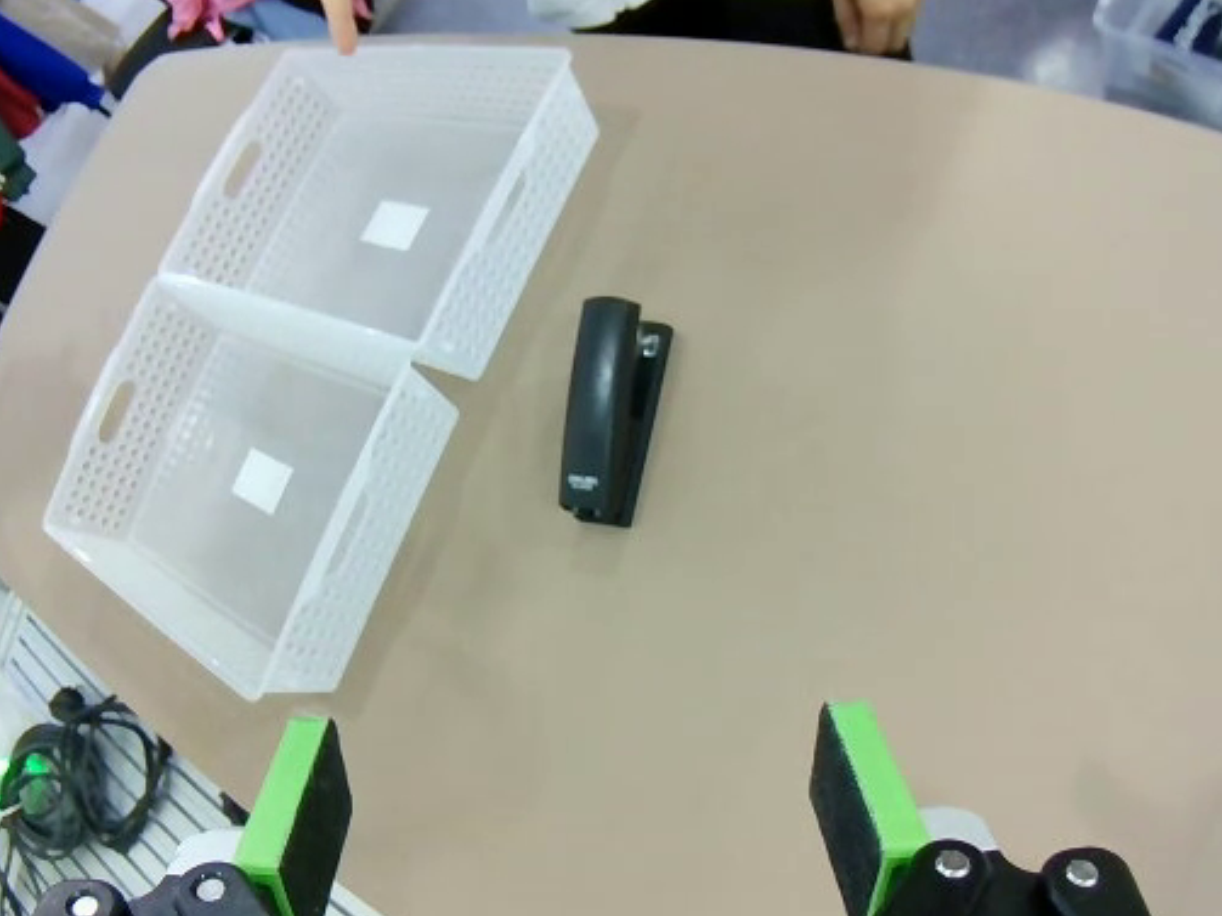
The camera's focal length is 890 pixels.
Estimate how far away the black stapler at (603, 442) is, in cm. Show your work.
Physical span ≈ 11.4 cm
Endpoints: (588, 520), (631, 303)
Apparent span = sqrt((631 - 588)^2 + (520 - 303)^2) = 221 px
Distance = focal length * physical span / apparent span = 890 * 11.4 / 221 = 45.9 cm
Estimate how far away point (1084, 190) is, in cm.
41.2
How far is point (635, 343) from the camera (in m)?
0.455
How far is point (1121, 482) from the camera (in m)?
0.368
